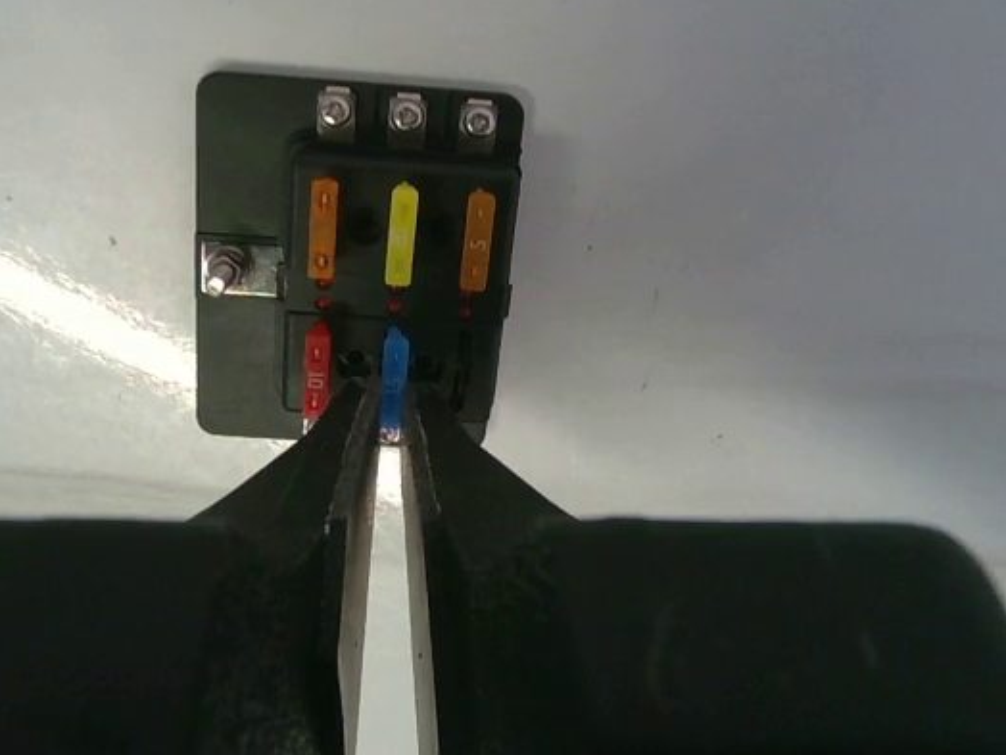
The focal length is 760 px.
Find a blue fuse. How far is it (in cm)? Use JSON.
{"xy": [394, 358], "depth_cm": 15.4}
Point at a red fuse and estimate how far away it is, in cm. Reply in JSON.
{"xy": [317, 346], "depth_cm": 15.5}
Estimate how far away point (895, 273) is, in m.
0.177
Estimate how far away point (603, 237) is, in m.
0.174
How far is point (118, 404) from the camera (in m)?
0.187
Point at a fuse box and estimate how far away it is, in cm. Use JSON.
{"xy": [356, 202], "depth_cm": 15.1}
